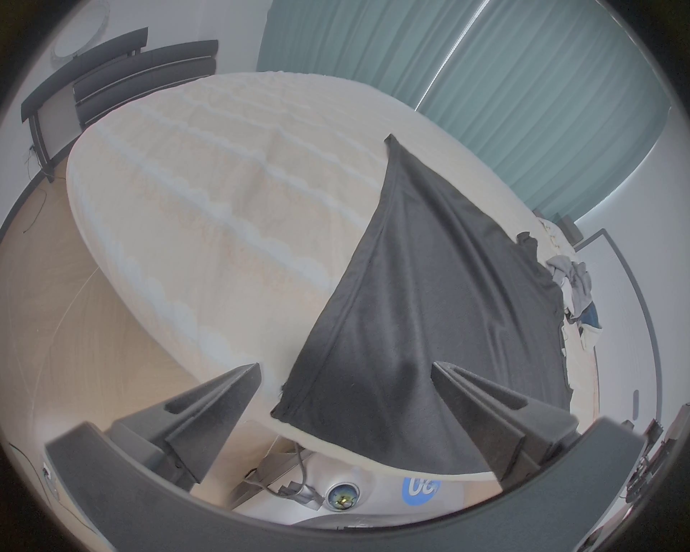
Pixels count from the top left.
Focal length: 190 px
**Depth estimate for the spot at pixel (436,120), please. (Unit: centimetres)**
~106.6 centimetres

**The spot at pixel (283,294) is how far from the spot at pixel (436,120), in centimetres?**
~169.4 centimetres

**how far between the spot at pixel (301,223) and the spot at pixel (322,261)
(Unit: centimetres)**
~3.8 centimetres

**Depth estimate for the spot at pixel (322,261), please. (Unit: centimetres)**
~13.8 centimetres

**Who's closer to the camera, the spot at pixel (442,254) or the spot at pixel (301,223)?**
The spot at pixel (301,223)

